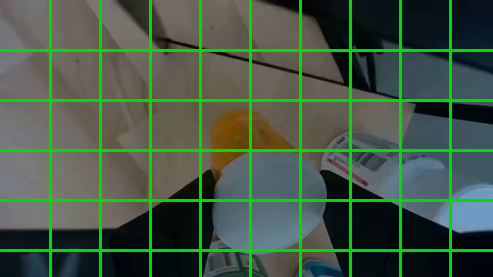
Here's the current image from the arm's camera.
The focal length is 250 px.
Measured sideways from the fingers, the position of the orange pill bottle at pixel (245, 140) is 0.011 m left.
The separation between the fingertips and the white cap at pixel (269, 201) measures 0.020 m.
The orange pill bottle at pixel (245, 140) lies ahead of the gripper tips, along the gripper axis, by 0.005 m.
